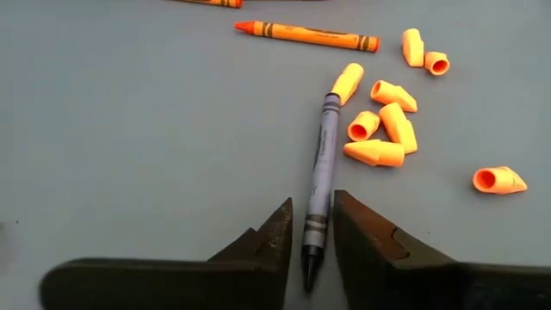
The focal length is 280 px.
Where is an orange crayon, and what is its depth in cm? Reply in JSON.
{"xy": [281, 31], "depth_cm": 14.8}
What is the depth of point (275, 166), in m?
0.105
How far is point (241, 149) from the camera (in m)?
0.109
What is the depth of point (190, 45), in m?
0.143
